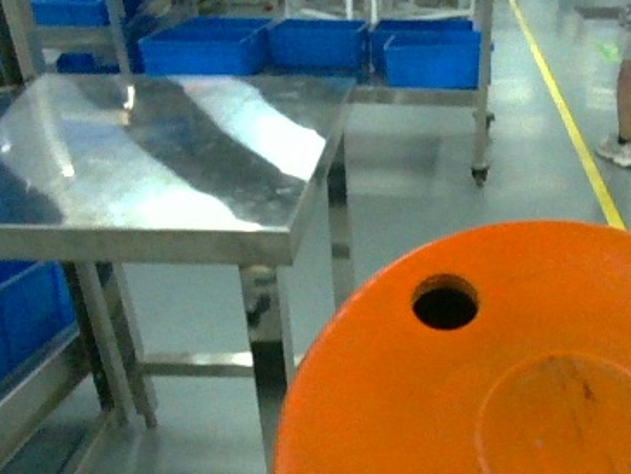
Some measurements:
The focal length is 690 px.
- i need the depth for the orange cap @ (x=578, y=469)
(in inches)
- The camera is 2.7 inches from the orange cap @ (x=578, y=469).
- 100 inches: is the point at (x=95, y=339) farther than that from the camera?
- no
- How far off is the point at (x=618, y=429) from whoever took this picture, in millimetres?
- Approximately 71 millimetres.
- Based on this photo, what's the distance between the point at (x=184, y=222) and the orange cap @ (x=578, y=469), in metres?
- 0.659 metres
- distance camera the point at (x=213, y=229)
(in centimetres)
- It's 69.2 centimetres away.
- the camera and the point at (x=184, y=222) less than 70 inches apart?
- yes
